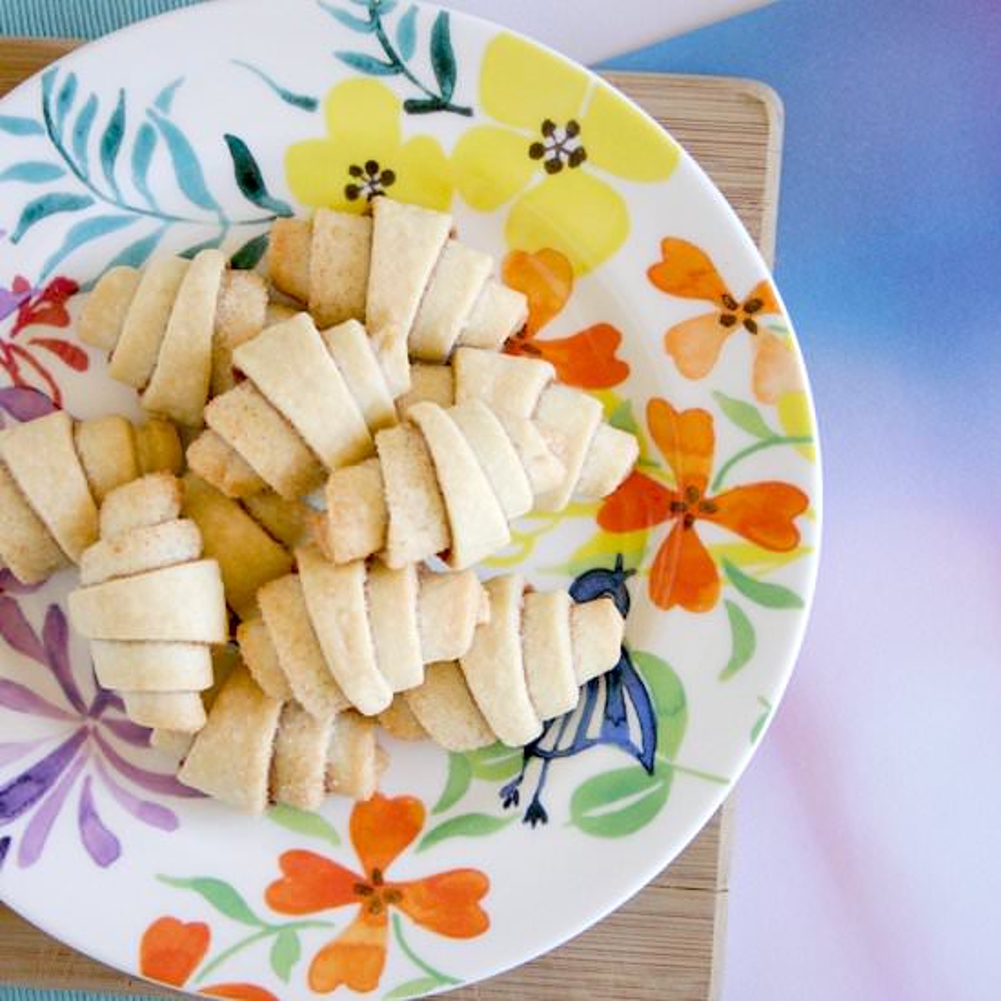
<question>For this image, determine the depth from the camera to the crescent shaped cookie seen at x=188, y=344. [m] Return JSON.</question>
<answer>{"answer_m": 0.463}</answer>
